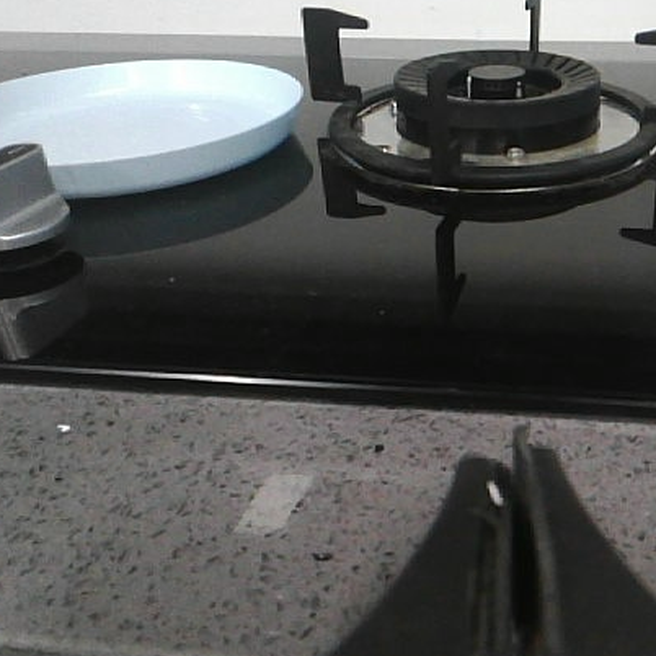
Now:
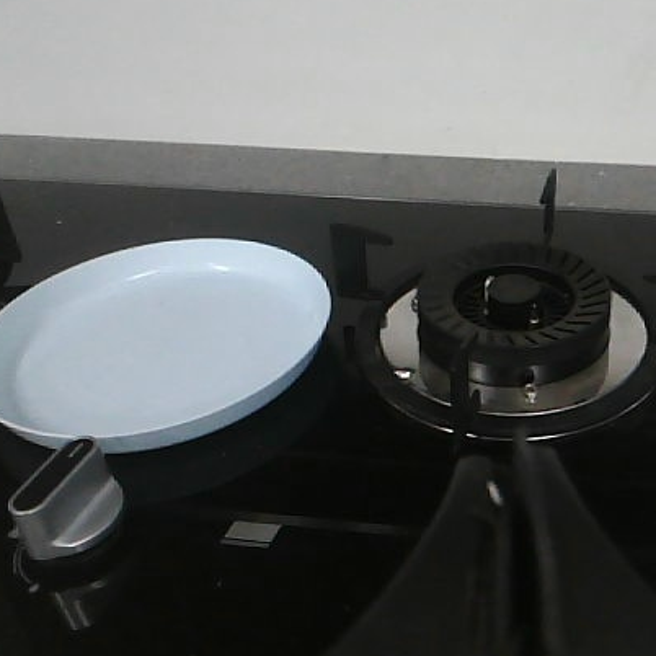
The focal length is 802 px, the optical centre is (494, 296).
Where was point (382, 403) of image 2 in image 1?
[357, 171]
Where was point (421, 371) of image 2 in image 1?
[400, 147]
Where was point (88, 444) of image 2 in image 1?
[29, 147]
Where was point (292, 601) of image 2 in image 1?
[253, 291]
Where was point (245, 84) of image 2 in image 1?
out of view
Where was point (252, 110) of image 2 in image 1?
out of view
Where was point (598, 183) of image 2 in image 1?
[585, 52]
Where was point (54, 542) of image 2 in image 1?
out of view
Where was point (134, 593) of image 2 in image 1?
[77, 288]
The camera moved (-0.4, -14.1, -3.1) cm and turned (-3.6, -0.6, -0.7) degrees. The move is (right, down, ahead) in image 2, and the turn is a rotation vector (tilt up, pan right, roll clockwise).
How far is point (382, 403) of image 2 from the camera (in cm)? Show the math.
Same point in image 1: (357, 171)
Lens distortion: small
With the camera's turn undone = (357, 171) rotated by (3.6, 0.6, 0.7) degrees = (366, 117)
Shift in y = 117 - 403 = -286 px
Pixels from centre = 117 - 296 = -179 px
Depth = (focal length * move down - pixels from centre * move ahead) / shift = (802 * (-14.1) - (-179) * (-3.1)) / (-286) = (-11308.2 - 554.9) / (-286) = -11863.1 / (-286) = 41.5 cm
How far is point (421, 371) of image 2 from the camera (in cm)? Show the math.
Same point in image 1: (400, 147)
Lens distortion: small
With the camera's turn undone = (400, 147) rotated by (3.6, 0.6, 0.7) degrees = (409, 93)
Shift in y = 93 - 371 = -278 px
Pixels from centre = 93 - 296 = -203 px
Depth = (focal length * move down - pixels from centre * move ahead) / shift = (802 * (-14.1) - (-203) * (-3.1)) / (-278) = (-11308.2 - 629.3) / (-278) = -11937.5 / (-278) = 42.9 cm
